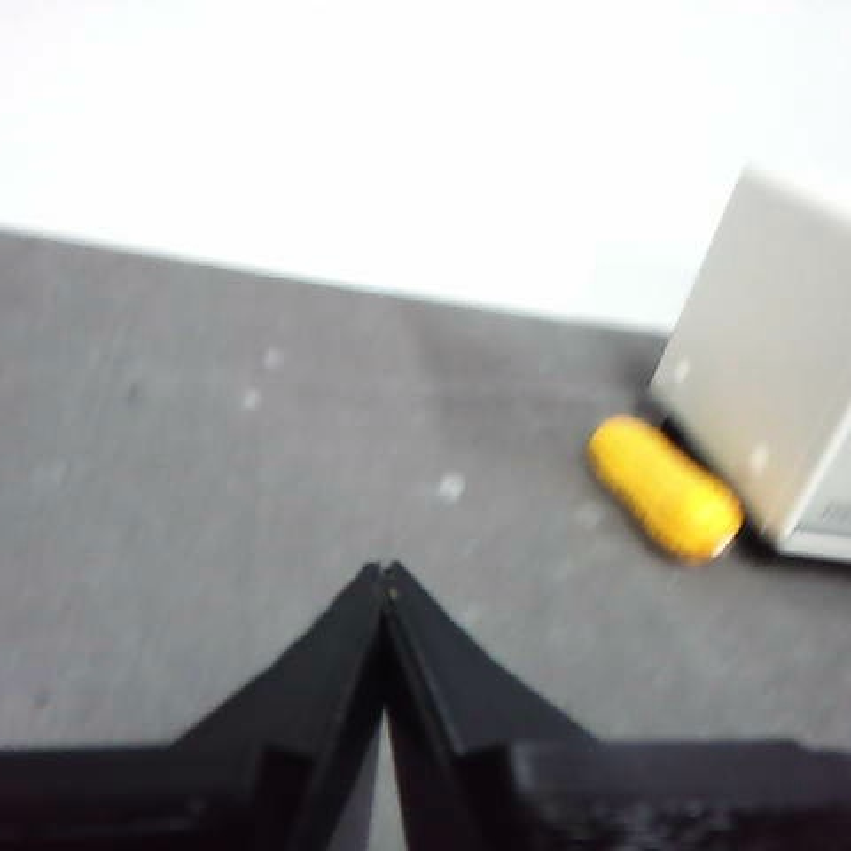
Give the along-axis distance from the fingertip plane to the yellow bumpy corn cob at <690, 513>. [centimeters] about 31.5 centimeters
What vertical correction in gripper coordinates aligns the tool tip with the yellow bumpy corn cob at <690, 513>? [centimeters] down: 13.9 centimeters
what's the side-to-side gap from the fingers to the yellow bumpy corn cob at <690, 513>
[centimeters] right: 17.7 centimeters
